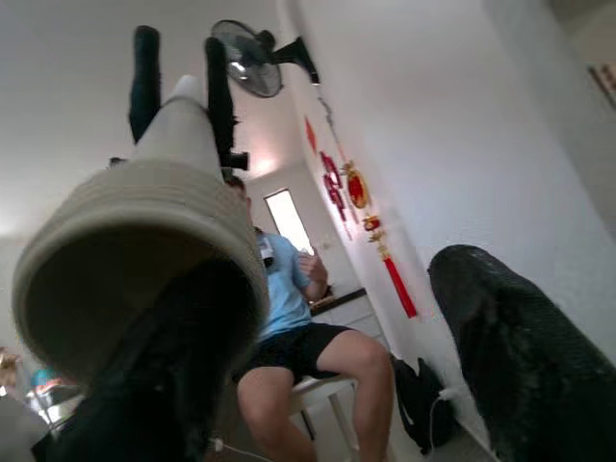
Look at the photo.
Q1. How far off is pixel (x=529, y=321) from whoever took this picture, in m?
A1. Roughly 0.064 meters

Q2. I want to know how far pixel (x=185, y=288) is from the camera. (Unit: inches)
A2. Roughly 2.8 inches

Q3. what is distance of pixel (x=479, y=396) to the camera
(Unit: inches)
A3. Roughly 2.9 inches

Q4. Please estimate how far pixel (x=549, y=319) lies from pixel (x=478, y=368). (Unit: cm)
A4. Roughly 1.6 centimeters

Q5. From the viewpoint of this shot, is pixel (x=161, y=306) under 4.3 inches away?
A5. Yes

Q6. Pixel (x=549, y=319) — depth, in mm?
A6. Roughly 65 millimeters

